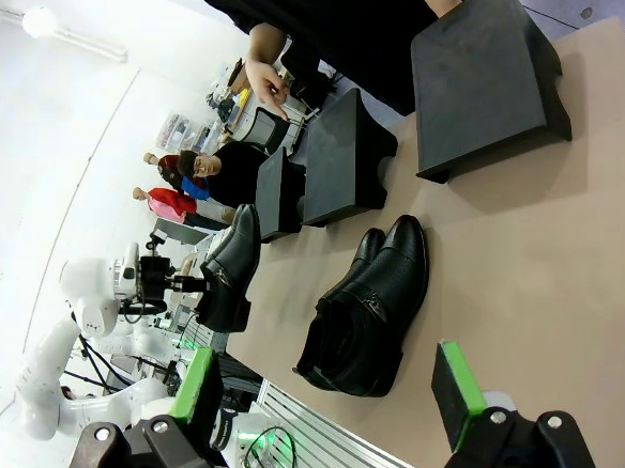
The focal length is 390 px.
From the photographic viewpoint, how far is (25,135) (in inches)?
152.66

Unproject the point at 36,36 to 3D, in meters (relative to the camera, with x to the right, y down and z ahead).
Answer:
(-3.845, -2.813, 3.923)

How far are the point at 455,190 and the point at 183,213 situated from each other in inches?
180.16

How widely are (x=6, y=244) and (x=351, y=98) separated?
4.79m

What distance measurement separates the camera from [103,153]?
4.54m

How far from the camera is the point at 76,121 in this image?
4314 mm

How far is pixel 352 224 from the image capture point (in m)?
0.78

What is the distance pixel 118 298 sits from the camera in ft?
2.35

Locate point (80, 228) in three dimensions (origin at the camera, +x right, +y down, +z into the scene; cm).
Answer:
(-291.8, -9.8, 428.0)

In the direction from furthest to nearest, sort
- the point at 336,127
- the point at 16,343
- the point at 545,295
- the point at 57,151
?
1. the point at 57,151
2. the point at 16,343
3. the point at 336,127
4. the point at 545,295

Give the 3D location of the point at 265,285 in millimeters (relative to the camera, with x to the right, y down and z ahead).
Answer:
(-135, 150, 1112)

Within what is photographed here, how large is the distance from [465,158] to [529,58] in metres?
0.15

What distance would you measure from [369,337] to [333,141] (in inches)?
17.14

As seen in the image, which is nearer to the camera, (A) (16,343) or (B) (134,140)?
(A) (16,343)

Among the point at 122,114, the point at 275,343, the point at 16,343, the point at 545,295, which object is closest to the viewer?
the point at 545,295

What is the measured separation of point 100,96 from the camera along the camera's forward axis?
4518 millimetres

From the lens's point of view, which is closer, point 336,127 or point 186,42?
point 336,127

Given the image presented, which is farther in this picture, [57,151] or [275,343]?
[57,151]

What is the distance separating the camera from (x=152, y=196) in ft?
15.26

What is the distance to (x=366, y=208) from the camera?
0.73 m

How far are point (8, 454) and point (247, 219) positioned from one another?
3895 millimetres

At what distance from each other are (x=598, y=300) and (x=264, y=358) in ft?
2.55

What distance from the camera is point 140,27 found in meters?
4.11
